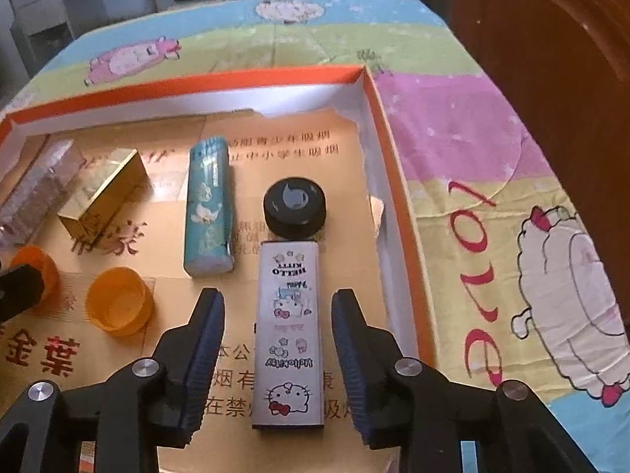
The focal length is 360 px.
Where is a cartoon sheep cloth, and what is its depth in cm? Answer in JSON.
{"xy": [571, 309], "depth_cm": 12.9}
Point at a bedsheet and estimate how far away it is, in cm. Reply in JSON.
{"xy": [522, 299], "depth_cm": 13.8}
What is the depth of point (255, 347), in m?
0.126
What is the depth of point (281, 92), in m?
0.232
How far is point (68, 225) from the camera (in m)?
0.168
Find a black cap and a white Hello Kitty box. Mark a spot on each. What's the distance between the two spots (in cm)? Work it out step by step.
Black cap: at (295, 201), depth ≈ 16.6 cm
White Hello Kitty box: at (288, 362), depth ≈ 12.0 cm
Offset across the image ≈ 5.8 cm
Depth offset = 16.6 - 12.0 = 4.6 cm
Distance = √(offset across the image² + depth offset²) = √(5.8² + 4.6²) = 7.4 cm
